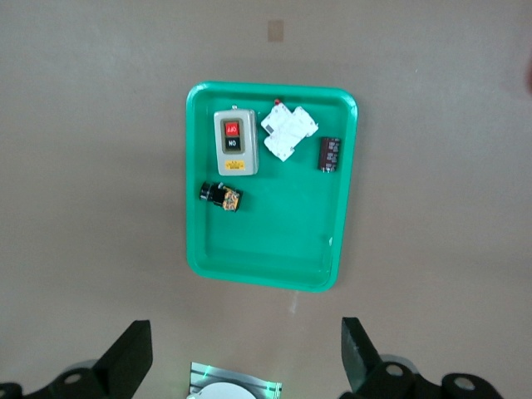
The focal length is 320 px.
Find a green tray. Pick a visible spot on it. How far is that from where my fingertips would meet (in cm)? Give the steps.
Where the fingertips would meet: pixel (248, 324), depth ≈ 16.4 cm
Green tray: pixel (274, 241), depth ≈ 56.8 cm
Ahead = object depth − fingertip depth = 56.8 − 16.4 = 40.4 cm
Right of the fingertips ≈ 2.1 cm
Down from the fingertips ≈ 0.5 cm
Distance = √(ahead² + right² + down²) = √(40.4² + 2.1² + 0.5²) = 40.5 cm
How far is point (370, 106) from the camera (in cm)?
48.7
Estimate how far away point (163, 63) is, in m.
0.518
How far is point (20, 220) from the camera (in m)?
0.646
